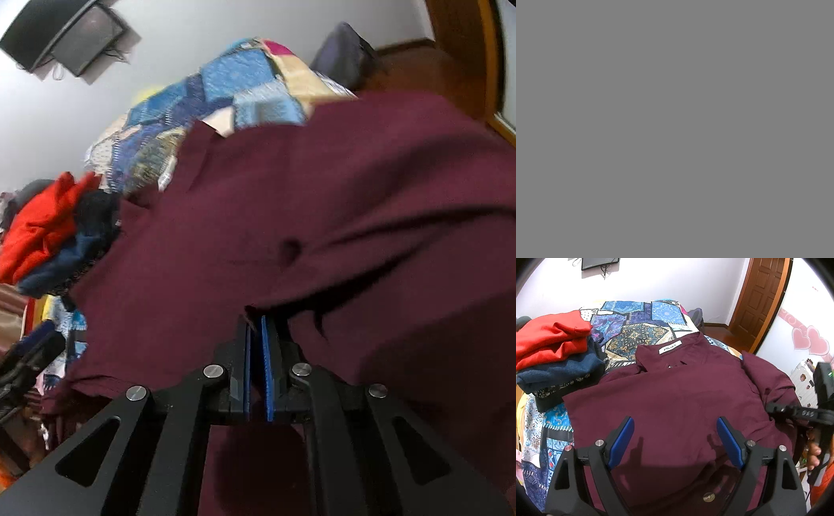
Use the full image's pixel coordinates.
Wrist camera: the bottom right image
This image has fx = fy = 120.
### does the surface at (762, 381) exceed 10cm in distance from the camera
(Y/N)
Y

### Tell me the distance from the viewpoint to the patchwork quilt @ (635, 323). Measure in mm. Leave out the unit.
385

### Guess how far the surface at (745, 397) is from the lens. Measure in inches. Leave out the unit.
7.6

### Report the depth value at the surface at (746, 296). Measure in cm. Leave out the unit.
133.2

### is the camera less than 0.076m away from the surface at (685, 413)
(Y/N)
N

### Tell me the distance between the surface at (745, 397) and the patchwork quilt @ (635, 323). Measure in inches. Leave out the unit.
16.3

